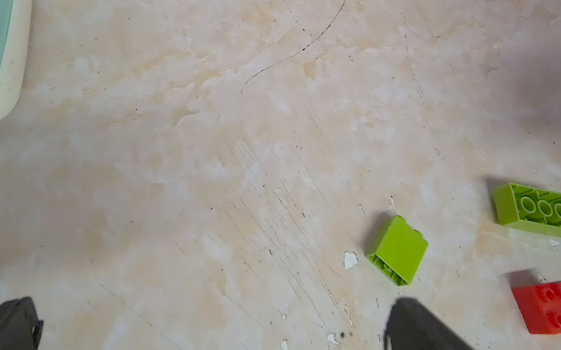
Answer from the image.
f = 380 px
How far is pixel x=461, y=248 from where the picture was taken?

36.9 centimetres

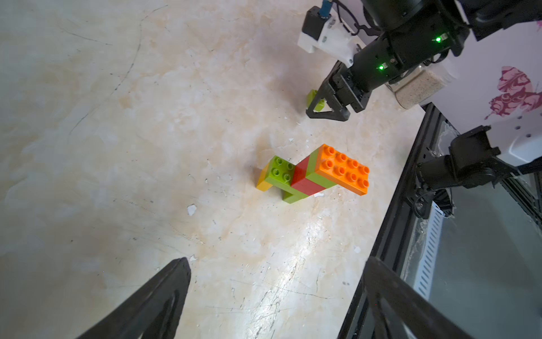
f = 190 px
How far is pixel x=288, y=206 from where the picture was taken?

30.3 centimetres

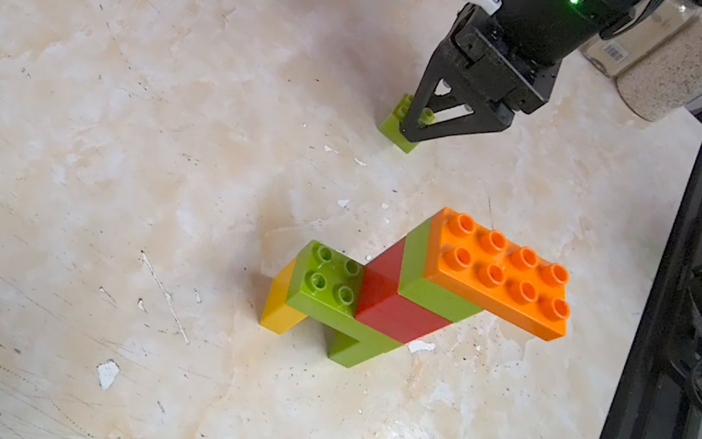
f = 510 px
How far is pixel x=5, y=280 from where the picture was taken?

23.6 centimetres

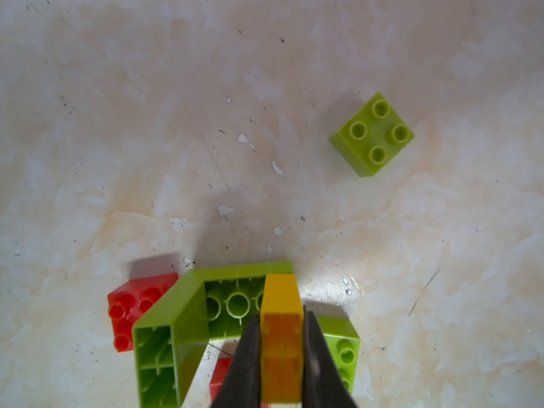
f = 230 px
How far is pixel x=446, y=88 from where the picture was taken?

14.0 centimetres

